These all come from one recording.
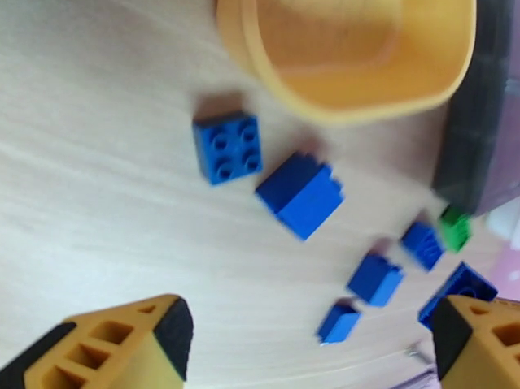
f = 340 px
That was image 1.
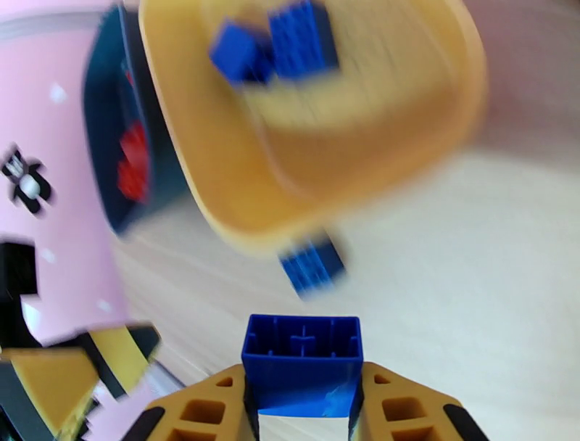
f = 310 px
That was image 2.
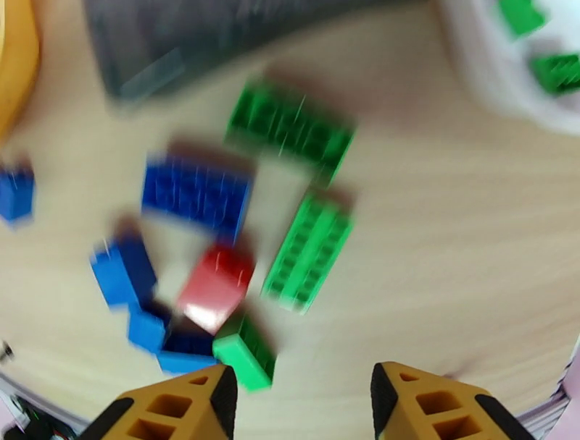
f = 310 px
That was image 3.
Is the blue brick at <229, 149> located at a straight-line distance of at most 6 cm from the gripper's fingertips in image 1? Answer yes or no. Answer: No.
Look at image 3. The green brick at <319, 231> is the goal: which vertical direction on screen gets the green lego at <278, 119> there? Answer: Down.
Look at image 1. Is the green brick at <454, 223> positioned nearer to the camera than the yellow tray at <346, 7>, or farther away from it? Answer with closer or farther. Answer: Farther.
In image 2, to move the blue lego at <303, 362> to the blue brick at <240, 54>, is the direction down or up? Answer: Up.
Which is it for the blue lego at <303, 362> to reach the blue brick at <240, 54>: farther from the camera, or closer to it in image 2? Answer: Farther.
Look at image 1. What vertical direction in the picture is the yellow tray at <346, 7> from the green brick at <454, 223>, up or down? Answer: Up.
